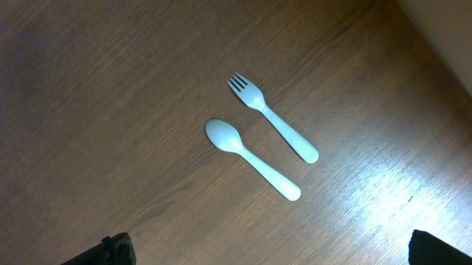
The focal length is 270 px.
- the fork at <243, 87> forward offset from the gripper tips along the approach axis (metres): 0.282
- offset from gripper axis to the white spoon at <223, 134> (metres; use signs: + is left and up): 0.056, -0.058
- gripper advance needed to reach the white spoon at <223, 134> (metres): 0.257
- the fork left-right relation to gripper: left
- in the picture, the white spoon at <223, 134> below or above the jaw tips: above
